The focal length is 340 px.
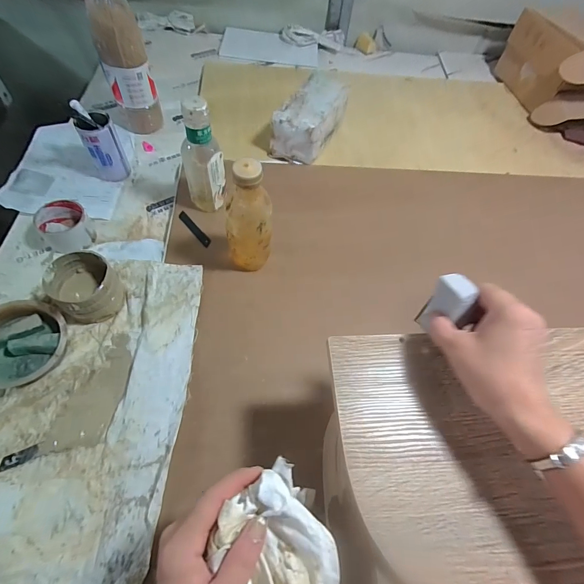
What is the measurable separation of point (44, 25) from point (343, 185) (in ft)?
3.730

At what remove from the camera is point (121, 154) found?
681 millimetres

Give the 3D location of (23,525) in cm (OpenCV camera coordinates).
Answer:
(-32.0, 27.8, 40.3)

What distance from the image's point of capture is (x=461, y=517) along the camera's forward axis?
10.76 inches

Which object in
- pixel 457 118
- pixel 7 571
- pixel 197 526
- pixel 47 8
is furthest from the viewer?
pixel 47 8

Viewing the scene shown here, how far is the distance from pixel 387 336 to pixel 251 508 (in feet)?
0.660

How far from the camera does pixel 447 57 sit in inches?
44.99

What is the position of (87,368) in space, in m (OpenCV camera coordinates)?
(-0.303, 0.113, 0.501)

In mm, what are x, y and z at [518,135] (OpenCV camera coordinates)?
(610, -422, 911)

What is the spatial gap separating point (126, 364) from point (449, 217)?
0.686 meters

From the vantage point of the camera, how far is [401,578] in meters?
0.254

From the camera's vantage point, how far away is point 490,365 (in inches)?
10.57

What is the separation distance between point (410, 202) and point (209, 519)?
70.2 centimetres

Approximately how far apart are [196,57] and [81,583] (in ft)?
3.866

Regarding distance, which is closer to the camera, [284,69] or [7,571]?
[7,571]

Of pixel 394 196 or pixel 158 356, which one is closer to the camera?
pixel 158 356

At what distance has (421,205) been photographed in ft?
2.453

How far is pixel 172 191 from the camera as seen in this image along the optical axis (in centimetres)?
71.8

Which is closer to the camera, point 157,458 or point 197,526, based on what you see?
point 197,526

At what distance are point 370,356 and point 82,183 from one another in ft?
2.233

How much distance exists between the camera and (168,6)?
1040mm

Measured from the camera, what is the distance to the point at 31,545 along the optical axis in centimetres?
39.4

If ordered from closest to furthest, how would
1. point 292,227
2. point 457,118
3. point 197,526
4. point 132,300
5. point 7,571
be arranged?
1. point 197,526
2. point 7,571
3. point 132,300
4. point 292,227
5. point 457,118
